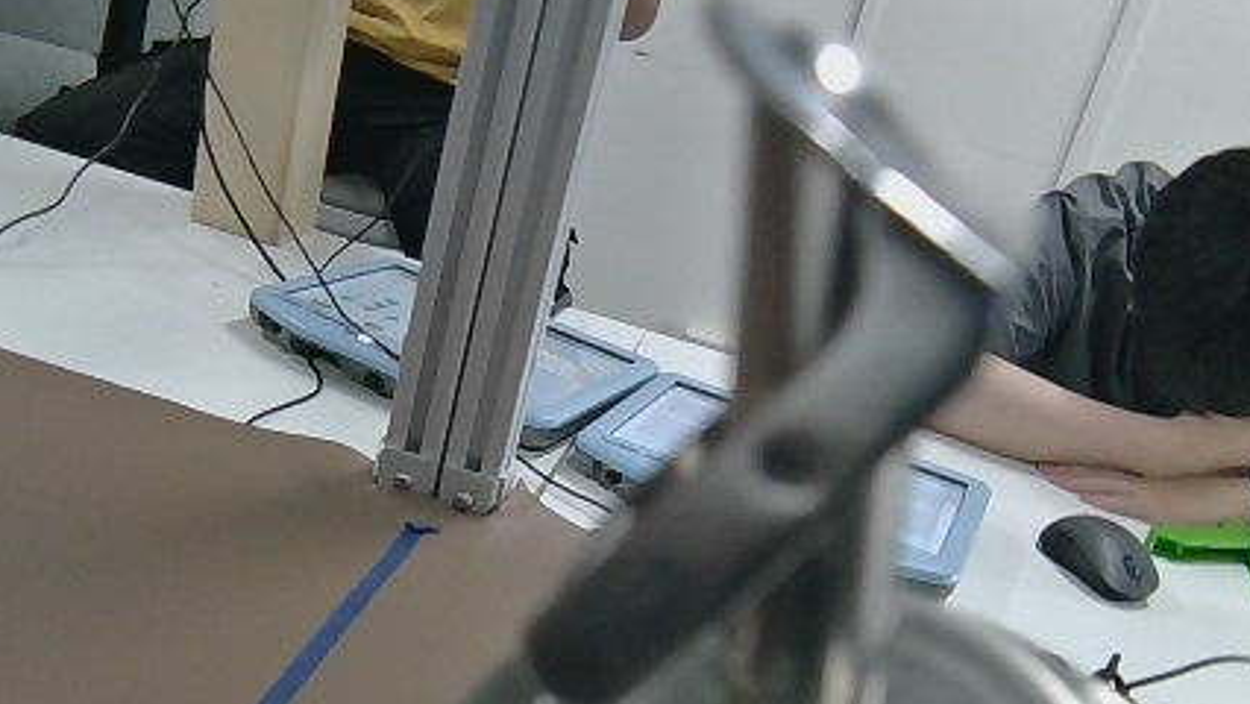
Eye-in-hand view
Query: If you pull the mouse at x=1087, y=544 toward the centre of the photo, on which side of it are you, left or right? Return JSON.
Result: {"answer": "left"}
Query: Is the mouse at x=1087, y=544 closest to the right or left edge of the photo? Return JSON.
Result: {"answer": "right"}
